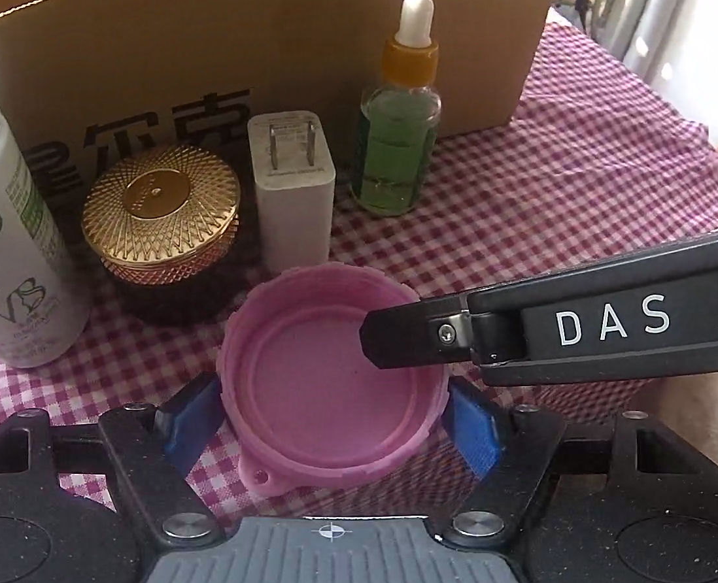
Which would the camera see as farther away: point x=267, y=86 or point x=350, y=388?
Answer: For point x=267, y=86 versus point x=350, y=388, the deeper object is point x=267, y=86.
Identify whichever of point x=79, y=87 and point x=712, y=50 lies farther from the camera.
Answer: Comparing how far point x=79, y=87 and point x=712, y=50 are from the camera, the farther is point x=712, y=50.
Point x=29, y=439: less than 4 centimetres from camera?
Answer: no
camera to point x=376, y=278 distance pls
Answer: Point x=376, y=278 lies at roughly 14.6 centimetres from the camera.
